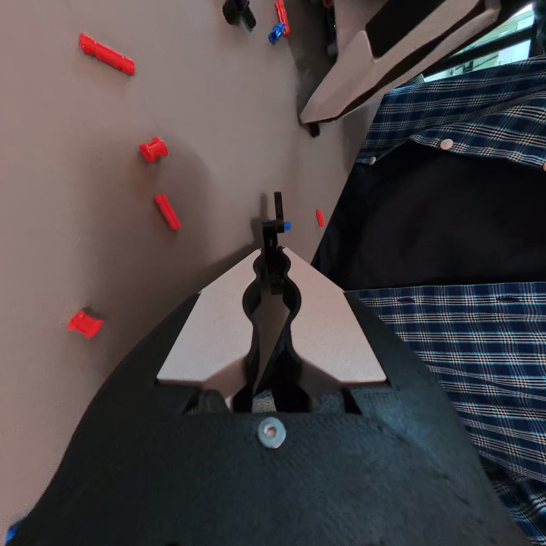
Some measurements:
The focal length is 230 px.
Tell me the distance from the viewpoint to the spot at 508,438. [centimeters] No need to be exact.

20 cm

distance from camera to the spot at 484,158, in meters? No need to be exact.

0.23 m

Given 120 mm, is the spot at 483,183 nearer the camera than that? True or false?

false

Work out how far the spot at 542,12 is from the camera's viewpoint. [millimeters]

255 mm

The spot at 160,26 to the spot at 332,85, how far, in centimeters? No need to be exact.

9 cm

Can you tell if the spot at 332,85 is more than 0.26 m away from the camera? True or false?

false

